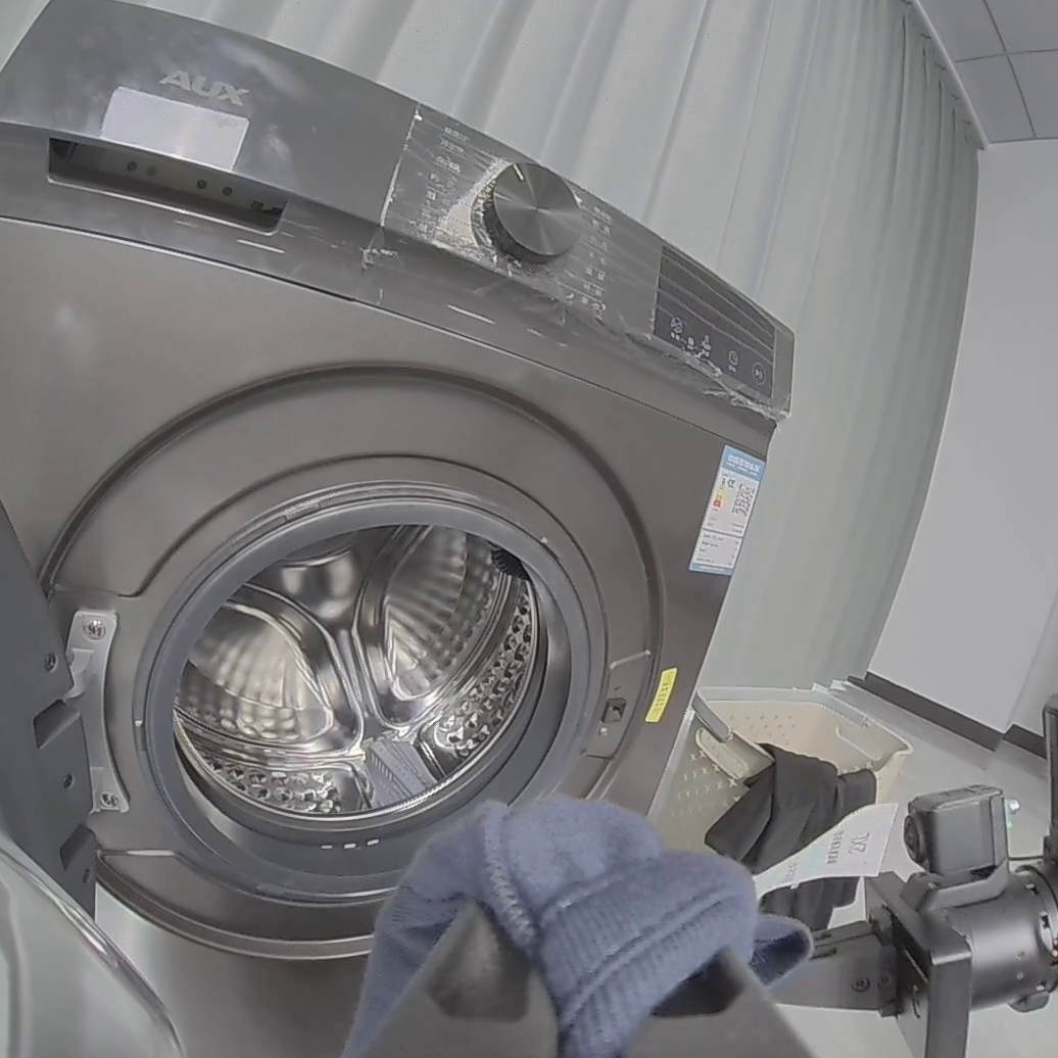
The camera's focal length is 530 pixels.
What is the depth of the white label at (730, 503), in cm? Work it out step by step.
Actual span ≈ 11.1 cm
Edges: (710, 572), (746, 453)
Span in the image = √((746 - 710)² + (572 - 453)²) = 124 px
Depth = focal length · actual span / span in the image = 530 · 11.1 / 124 = 47.4 cm
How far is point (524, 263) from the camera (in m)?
0.289
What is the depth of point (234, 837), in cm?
30.0
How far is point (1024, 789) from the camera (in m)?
1.469
